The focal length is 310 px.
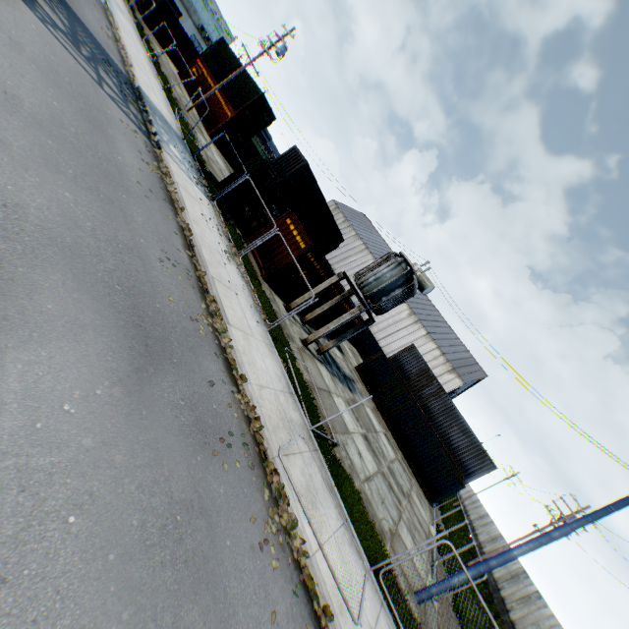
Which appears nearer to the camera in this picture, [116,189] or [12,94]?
[12,94]

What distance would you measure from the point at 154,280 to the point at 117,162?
13.7ft

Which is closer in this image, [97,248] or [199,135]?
[97,248]

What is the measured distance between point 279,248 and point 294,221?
62.8 inches

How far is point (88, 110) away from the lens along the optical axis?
28.8ft

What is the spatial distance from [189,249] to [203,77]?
31.3 meters

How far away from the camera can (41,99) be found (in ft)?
22.6

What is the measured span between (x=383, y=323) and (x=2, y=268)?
184ft

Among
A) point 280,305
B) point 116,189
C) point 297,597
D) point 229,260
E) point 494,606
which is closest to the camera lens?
point 297,597

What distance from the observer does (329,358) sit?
2030cm

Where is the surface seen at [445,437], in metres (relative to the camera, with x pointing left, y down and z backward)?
(-11.44, 10.75, -27.42)

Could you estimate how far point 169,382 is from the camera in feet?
18.0

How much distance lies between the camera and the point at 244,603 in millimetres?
4344

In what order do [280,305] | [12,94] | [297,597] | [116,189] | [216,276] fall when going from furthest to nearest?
[280,305], [216,276], [116,189], [12,94], [297,597]

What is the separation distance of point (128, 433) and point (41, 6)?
14106 millimetres

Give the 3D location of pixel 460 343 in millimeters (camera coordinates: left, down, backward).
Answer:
(-29018, 5765, -62531)

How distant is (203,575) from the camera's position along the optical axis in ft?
13.2

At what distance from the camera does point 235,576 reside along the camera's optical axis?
4465mm

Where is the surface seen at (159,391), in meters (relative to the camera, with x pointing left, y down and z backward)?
(2.54, 1.26, -5.16)

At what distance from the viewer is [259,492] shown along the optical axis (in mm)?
6066

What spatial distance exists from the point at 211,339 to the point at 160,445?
3468 mm

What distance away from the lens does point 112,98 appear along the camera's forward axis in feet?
36.4

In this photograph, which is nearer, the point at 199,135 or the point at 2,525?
the point at 2,525
